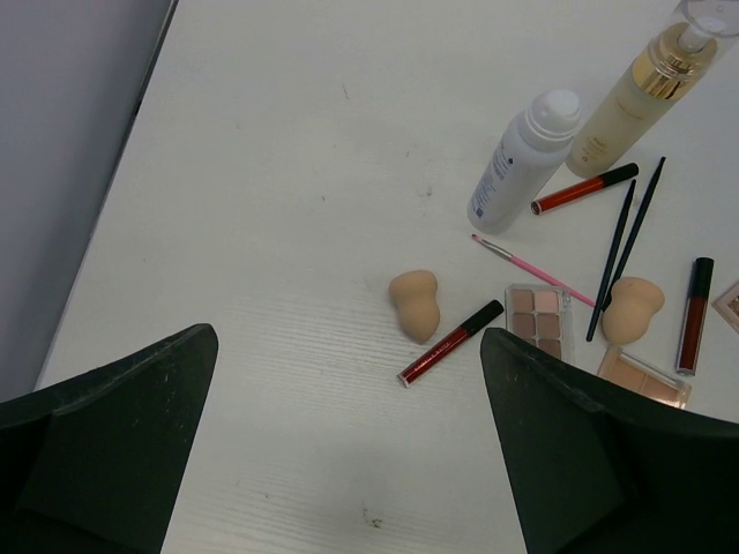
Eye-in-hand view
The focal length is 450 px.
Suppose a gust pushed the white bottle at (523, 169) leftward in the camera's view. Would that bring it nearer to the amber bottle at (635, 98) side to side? No.
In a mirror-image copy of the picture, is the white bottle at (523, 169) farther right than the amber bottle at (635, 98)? Yes.
